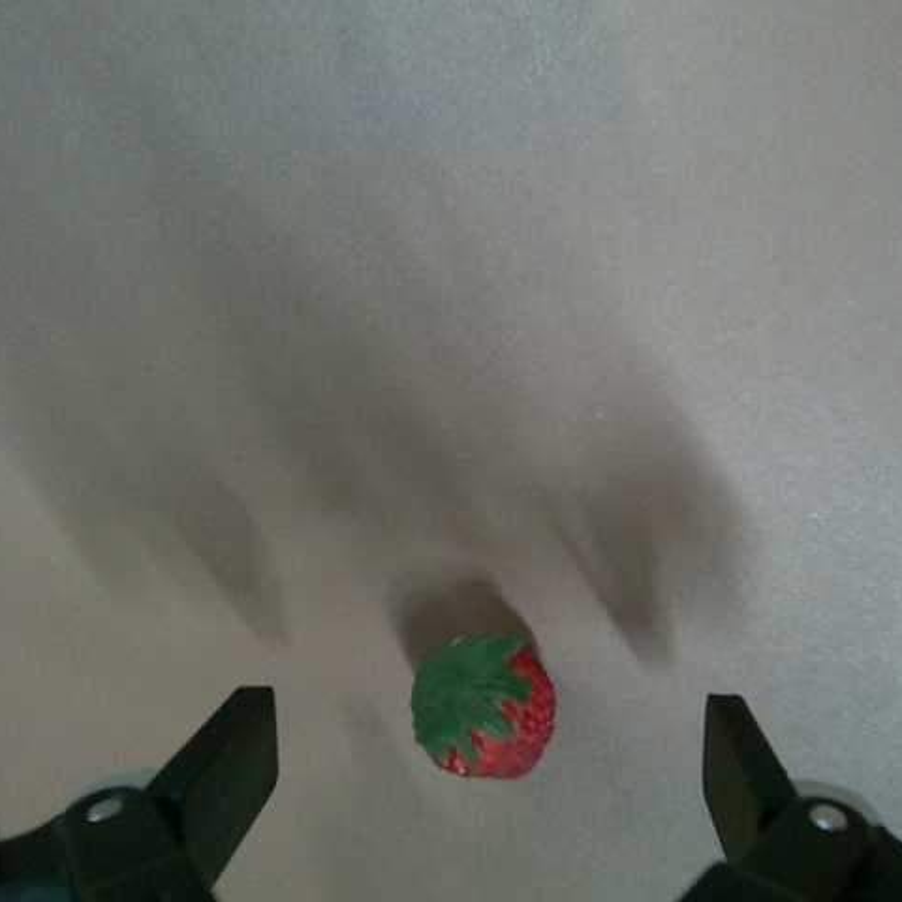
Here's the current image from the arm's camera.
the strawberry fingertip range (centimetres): 2
